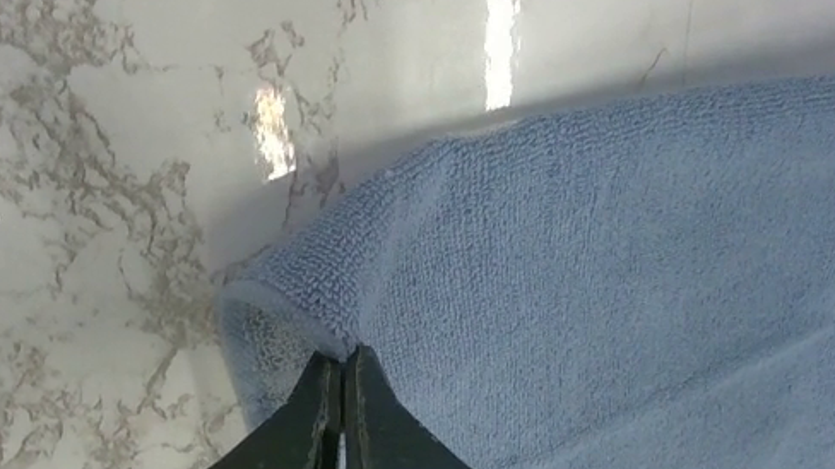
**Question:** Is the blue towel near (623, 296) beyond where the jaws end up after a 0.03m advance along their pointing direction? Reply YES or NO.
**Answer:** YES

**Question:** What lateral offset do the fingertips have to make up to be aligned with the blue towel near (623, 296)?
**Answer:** 87mm right, approximately.

